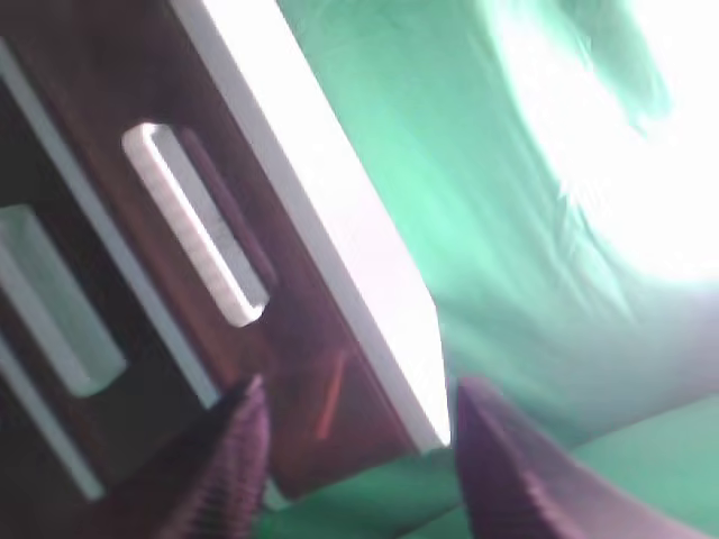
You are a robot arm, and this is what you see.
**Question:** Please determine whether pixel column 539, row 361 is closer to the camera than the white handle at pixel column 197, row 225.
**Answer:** No

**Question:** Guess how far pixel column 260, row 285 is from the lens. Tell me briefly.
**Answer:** Pixel column 260, row 285 sits about 28.5 centimetres away.

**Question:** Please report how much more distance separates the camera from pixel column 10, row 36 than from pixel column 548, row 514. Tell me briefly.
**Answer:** About 20.9 centimetres.

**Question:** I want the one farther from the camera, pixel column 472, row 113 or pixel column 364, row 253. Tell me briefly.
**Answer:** Pixel column 472, row 113, it's more distant.

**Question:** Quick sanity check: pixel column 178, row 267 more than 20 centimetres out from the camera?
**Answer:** Yes

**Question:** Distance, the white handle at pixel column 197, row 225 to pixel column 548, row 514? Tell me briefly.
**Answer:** Close to 22.2 centimetres.

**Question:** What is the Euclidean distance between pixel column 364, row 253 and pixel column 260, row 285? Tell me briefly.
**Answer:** ~7.6 centimetres

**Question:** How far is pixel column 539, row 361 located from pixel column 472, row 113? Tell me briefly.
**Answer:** Around 22.9 centimetres, point to point.

